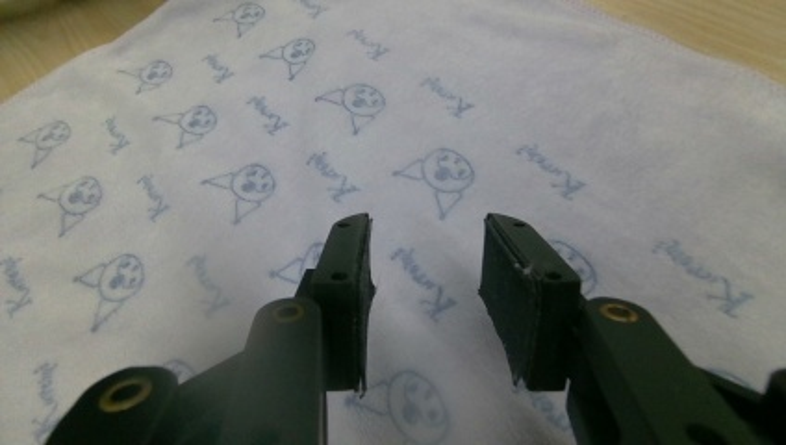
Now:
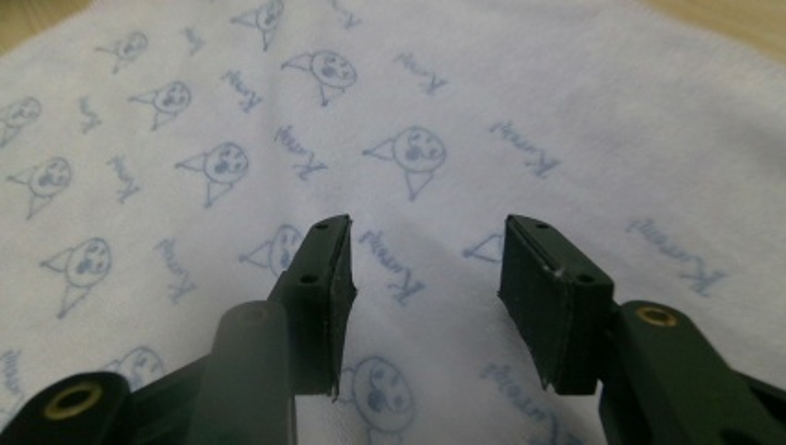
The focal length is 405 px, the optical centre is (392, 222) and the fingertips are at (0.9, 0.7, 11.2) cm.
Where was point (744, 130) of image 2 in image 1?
[765, 156]
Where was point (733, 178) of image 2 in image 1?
[755, 202]
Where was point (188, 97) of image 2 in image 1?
[214, 120]
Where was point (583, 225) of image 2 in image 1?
[609, 245]
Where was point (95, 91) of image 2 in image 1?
[121, 113]
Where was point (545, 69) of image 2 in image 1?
[569, 95]
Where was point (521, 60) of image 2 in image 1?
[545, 85]
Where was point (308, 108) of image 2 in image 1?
[341, 136]
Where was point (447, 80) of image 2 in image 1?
[474, 104]
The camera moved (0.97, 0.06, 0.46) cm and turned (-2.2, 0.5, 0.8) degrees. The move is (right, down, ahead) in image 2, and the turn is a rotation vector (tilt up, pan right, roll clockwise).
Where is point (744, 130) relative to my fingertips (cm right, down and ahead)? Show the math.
Match in image 1: (765, 156)
Lens distortion: small
Corrected for the turn = (765, 156) rotated by (2.2, -0.5, -0.8) degrees = (760, 135)
Disparity in x = 760 − 744 = 16 px
Pixels from centre = 760 − 392 = 368 px
Depth = (focal length × move right − pixels from centre × move ahead) / disparity = (405 × 0.97 − 368 × 0.46) / 16 = (392.85 − 169.28) / 16 = 223.57 / 16 = 14.0 cm
Right of the camera = (x − centre x) × depth / focal length = (744 − 392) × 14.0 / 405 = 12.2 cm
Down from the camera = (y − centre y) × depth / focal length = (130 − 222) × 14.0 / 405 = -3.2 cm
From the fingertips = (right, down, depth) − fingertips = (12.2, -3.2, 14.0) − (0.9, 0.7, 11.2) = (11.3, -3.9, 2.8) cm
Between the fingers? no
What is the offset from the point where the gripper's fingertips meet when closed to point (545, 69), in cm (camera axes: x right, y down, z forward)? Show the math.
Match in image 1: (569, 95)
Lens distortion: small
Corrected for the turn = (569, 95) rotated by (2.2, -0.5, -0.8) degrees = (565, 76)
Disparity in x = 565 − 545 = 20 px
Pixels from centre = 565 − 392 = 173 px
Depth = (focal length × move right − pixels from centre × move ahead) / disparity = (405 × 0.97 − 173 × 0.46) / 20 = (392.85 − 79.58) / 20 = 313.27 / 20 = 15.7 cm
Right of the camera = (x − centre x) × depth / focal length = (545 − 392) × 15.7 / 405 = 5.9 cm
Down from the camera = (y − centre y) × depth / focal length = (69 − 222) × 15.7 / 405 = -5.9 cm
From the fingertips = (right, down, depth) − fingertips = (5.9, -5.9, 15.7) − (0.9, 0.7, 11.2) = (5.0, -6.6, 4.5) cm
Between the fingers? no
